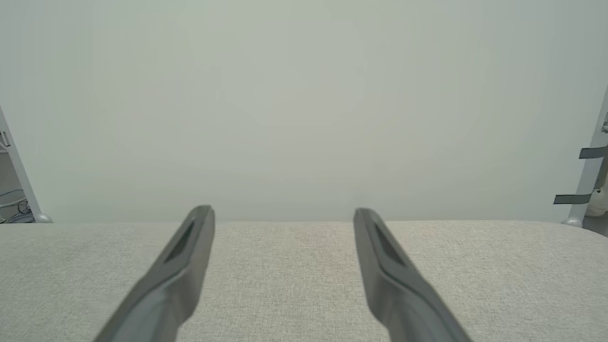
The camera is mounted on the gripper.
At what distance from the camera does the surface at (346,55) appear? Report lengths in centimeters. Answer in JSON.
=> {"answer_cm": 62.3}
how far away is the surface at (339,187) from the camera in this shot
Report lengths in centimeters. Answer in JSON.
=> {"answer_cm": 71.9}
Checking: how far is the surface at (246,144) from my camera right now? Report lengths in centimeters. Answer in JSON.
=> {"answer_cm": 69.5}
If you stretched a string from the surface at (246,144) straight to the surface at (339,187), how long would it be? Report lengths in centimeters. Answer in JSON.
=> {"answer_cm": 20.8}
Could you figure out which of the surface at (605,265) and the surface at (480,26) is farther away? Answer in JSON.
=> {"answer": "surface at (480,26)"}
